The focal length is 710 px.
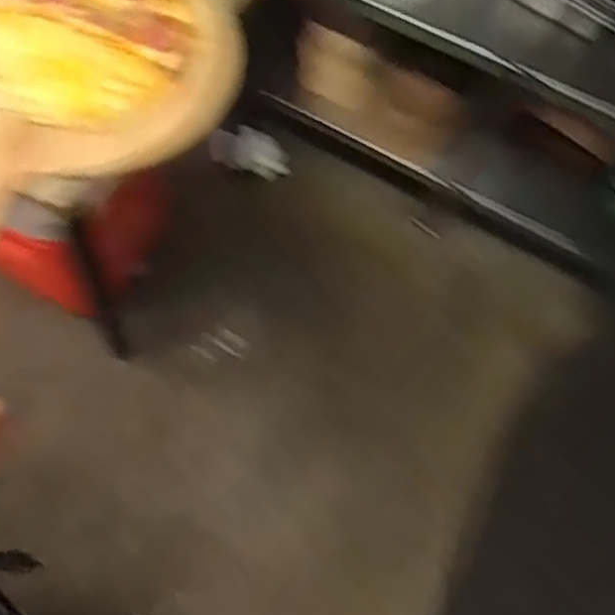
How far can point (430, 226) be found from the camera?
161.9 cm

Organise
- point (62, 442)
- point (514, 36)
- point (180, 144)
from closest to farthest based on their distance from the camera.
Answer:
1. point (180, 144)
2. point (514, 36)
3. point (62, 442)

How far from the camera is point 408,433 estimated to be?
155.2 cm

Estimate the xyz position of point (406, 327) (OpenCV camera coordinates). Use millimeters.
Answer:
(213, 39, 1606)

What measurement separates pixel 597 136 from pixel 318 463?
0.86 m

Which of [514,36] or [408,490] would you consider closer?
[514,36]

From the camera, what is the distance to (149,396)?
4.859ft

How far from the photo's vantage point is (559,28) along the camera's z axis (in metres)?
1.09

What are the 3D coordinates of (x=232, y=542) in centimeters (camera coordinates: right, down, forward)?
(-15.4, 46.0, 144.8)

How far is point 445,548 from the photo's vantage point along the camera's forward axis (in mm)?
1459

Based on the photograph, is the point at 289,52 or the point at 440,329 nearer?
the point at 289,52

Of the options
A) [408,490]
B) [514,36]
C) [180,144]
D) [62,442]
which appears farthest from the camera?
[408,490]

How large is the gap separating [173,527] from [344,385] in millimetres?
463

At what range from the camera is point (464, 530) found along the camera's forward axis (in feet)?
4.83

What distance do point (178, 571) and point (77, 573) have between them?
192 mm

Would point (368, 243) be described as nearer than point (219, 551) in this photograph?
No

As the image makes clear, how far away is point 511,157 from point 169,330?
0.81 meters

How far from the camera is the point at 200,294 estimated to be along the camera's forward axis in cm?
154.1

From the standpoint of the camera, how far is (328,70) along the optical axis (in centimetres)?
145.7

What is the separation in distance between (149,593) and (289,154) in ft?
3.15

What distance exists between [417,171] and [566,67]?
0.51 metres

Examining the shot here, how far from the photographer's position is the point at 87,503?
1.35m

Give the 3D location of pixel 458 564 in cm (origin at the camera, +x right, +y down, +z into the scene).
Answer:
(28.4, 48.8, 145.6)
